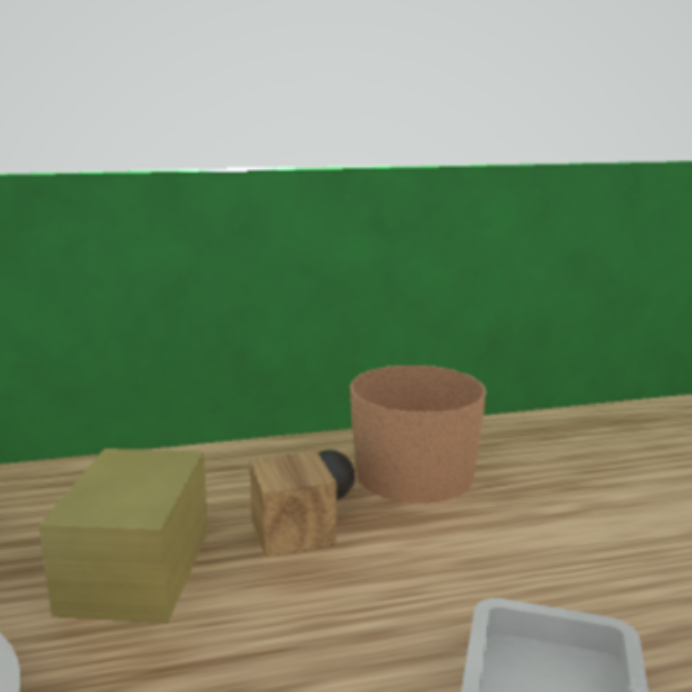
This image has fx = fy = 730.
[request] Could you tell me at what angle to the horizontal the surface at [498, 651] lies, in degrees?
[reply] About 0°.
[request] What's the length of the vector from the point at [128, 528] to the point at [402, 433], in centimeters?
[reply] About 23.5 cm.
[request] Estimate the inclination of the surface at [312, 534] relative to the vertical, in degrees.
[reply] About 0°.
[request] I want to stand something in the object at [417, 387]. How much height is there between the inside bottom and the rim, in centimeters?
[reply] About 8.0 cm.
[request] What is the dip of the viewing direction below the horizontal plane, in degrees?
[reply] About 17°.
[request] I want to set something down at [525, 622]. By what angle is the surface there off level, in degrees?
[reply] About 90°.
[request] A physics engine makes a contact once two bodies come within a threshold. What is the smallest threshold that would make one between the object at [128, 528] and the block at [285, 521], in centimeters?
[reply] About 3.6 cm.
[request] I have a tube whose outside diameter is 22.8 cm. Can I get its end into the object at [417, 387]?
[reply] No.
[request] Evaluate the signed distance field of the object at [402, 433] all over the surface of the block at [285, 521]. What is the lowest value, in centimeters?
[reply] About 5.0 cm.
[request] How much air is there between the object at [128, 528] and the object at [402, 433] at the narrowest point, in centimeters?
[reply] About 13.9 cm.
